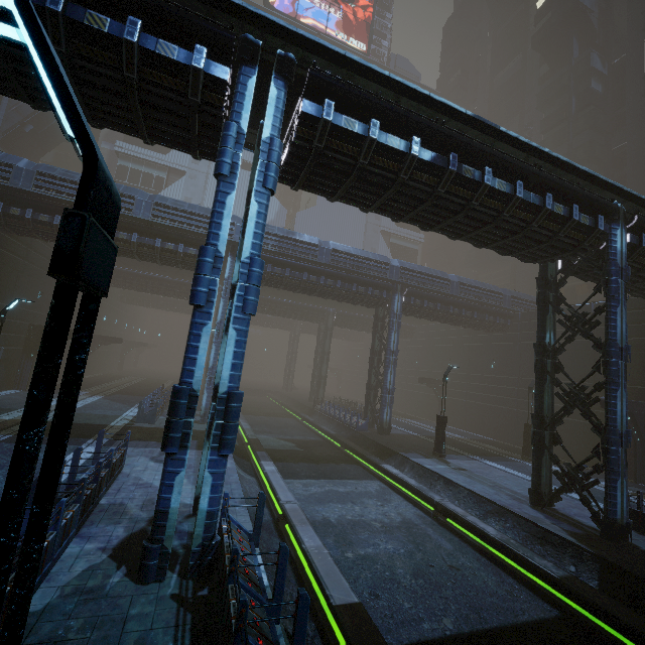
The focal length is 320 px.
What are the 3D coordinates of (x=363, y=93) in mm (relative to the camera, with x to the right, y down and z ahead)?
(1076, -6043, 8500)

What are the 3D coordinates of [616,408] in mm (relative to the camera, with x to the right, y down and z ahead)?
(10205, 2993, 11203)

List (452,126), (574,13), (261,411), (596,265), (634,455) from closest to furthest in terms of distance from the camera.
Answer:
(452,126) < (596,265) < (634,455) < (261,411) < (574,13)

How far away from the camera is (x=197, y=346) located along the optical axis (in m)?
6.75

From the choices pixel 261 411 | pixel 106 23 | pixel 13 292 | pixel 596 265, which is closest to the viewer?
pixel 106 23

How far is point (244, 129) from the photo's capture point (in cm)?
751

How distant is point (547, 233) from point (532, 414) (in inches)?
292

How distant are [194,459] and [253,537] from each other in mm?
7041

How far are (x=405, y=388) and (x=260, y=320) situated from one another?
24708 millimetres

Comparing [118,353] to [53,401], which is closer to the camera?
[53,401]

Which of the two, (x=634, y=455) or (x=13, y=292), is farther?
(x=13, y=292)

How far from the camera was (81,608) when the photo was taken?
5.36 metres

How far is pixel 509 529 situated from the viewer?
472 inches

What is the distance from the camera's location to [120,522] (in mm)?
8055

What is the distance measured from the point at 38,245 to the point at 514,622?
3263cm

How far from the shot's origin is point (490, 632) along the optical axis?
7.49m

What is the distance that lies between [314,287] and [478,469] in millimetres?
15566

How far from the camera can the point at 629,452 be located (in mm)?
20969

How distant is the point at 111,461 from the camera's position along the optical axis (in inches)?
375

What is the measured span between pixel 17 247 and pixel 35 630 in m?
24.6

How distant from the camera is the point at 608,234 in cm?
1213

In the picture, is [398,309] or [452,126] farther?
[398,309]

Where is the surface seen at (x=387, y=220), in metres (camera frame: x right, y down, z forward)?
(11.39, -17.93, 56.53)
